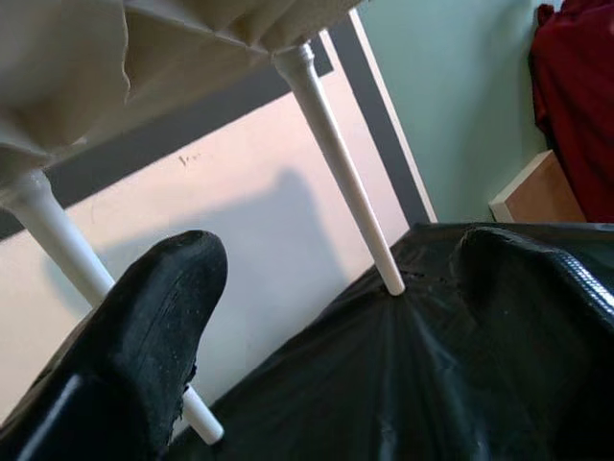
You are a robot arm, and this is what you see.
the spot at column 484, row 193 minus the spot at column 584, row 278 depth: 91.9 cm.
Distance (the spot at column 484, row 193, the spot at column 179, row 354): 102.9 cm.
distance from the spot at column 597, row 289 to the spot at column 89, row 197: 47.4 cm.
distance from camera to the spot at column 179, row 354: 7.3 cm.
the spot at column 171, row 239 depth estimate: 8.4 cm.
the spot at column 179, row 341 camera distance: 7.3 cm.
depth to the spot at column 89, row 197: 43.3 cm.
